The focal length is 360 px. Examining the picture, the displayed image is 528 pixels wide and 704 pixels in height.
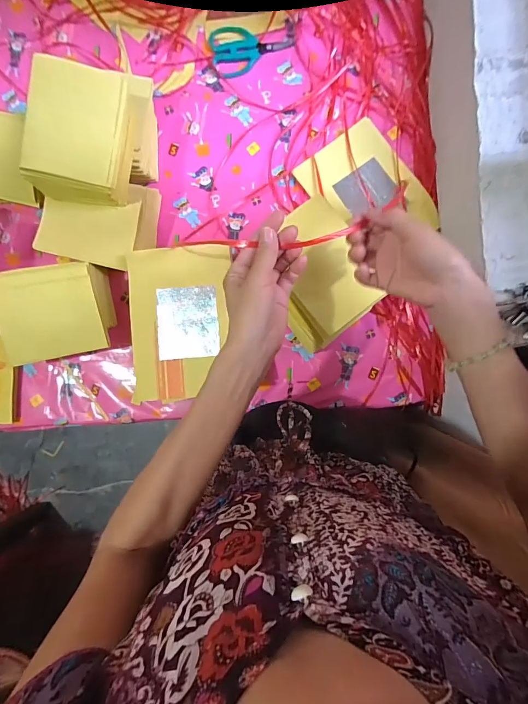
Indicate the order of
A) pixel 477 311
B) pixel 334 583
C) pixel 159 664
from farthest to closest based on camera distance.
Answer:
pixel 477 311
pixel 334 583
pixel 159 664

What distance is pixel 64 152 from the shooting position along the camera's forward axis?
0.49 metres

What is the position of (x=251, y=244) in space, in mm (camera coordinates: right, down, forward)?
(-12, -109, 360)

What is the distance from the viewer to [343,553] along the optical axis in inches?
9.22

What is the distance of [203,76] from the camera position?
0.64 meters

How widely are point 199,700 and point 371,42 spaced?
865 mm

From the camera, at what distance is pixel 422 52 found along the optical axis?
0.63 metres

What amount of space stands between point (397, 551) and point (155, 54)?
82.0 cm

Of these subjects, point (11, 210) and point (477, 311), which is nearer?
point (477, 311)

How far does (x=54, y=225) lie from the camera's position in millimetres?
584

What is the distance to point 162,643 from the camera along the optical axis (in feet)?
0.62

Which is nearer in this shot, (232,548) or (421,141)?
(232,548)

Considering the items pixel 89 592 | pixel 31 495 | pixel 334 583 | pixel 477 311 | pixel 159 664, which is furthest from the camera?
pixel 31 495

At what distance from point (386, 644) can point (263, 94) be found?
0.76 m

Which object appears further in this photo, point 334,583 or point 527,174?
point 527,174

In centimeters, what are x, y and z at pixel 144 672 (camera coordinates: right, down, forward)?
(-6.0, 16.0, 17.9)

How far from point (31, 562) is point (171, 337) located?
55.27 inches

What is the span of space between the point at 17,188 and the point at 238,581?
2.176ft

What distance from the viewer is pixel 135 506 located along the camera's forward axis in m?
0.33

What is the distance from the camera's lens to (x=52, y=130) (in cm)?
48.3

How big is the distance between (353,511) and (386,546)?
4.8 cm

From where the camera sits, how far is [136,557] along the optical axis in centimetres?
31.1

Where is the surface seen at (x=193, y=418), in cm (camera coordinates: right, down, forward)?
(-6.5, 6.2, 33.1)
